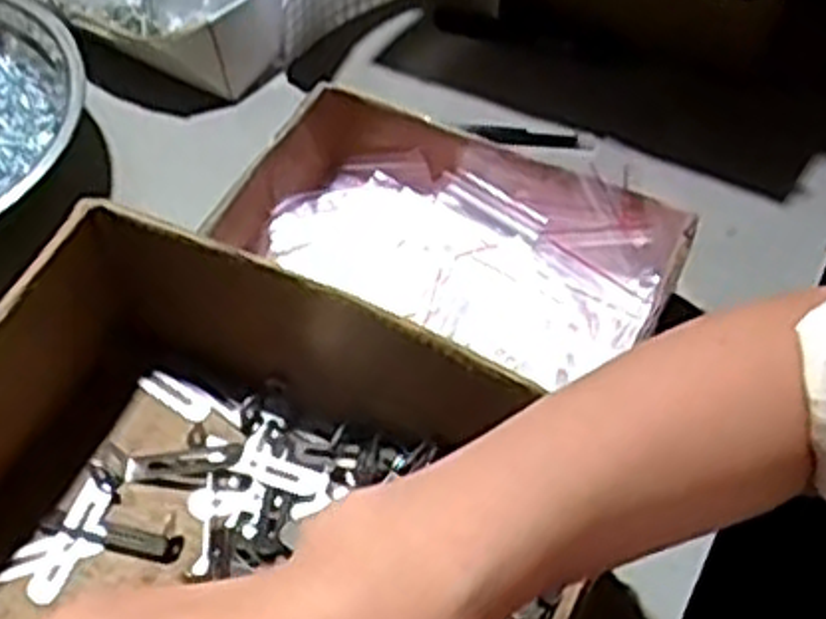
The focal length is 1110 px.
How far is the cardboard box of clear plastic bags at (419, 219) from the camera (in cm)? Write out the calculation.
Edges: (267, 151), (655, 328)
Real size ≈ 26.3 cm
Size in the image = √((655 − 267)² + (328 − 151)²) = 426 px
Depth = focal length × real size ÷ size in the image = 1110 × 26.3 ÷ 426 = 68.5 cm
